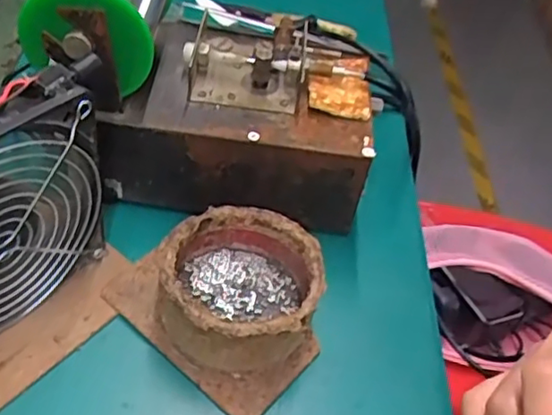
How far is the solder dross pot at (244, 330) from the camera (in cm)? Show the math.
Edges: (158, 289), (325, 289)
Physical size ≈ 8.9 cm
Apparent size = 325 - 158 = 167 px
Focal length ≈ 620 px
Depth = focal length × physical size / apparent size = 620 × 8.9 / 167 = 33.0 cm
